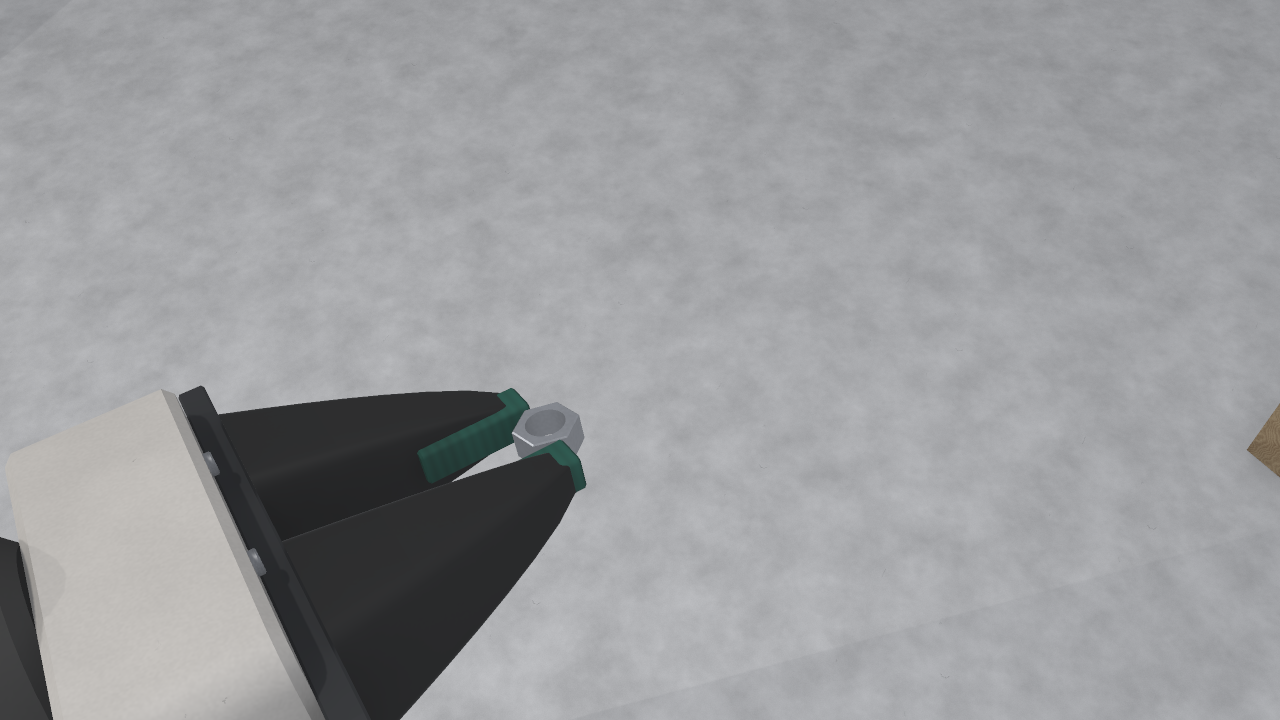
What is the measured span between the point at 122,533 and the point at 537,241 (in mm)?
1452

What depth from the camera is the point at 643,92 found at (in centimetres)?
183.6

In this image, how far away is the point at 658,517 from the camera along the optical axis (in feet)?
4.423

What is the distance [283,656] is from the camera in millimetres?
174

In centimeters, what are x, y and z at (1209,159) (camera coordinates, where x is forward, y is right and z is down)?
(169.8, 85.8, -30.2)

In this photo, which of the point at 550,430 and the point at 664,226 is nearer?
the point at 550,430

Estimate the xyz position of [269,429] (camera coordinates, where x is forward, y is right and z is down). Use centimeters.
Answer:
(23.5, -7.7, 1.5)

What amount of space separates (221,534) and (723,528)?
1.166 meters

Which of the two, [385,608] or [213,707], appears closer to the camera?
[213,707]

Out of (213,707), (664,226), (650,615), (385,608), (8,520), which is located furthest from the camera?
(664,226)

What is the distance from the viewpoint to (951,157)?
171.8 centimetres

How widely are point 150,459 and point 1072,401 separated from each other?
1.377 meters

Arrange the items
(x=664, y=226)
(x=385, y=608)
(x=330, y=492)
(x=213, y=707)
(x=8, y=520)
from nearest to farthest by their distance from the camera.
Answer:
(x=213, y=707), (x=385, y=608), (x=330, y=492), (x=8, y=520), (x=664, y=226)

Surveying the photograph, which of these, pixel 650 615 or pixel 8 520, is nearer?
pixel 650 615

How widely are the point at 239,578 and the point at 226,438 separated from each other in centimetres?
6.0

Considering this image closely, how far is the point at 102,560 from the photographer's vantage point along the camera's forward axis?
0.195 m

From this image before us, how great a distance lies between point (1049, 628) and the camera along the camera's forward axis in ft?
4.089

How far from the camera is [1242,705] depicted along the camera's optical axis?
46.73 inches

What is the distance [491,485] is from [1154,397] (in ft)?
4.570

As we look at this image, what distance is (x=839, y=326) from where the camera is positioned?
1.521m

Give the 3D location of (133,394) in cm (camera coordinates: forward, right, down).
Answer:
(148.7, -66.8, 4.5)

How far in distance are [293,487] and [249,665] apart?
0.058 m

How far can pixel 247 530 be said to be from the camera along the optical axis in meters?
0.214
